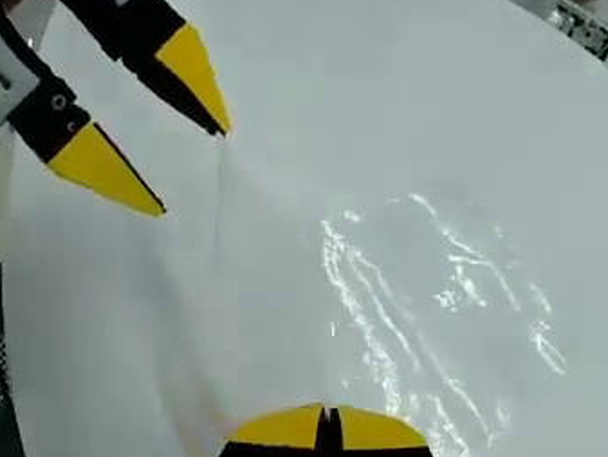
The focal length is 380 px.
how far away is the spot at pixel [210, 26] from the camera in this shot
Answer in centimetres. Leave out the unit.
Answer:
44.6
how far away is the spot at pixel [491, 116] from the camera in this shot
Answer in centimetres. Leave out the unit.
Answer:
38.1
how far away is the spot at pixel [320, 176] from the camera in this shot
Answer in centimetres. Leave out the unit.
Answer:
28.1
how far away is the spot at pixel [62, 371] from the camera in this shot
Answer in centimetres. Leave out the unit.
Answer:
16.5
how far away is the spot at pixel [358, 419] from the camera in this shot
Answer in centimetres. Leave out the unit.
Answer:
9.3
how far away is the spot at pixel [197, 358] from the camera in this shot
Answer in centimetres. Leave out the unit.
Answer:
18.4
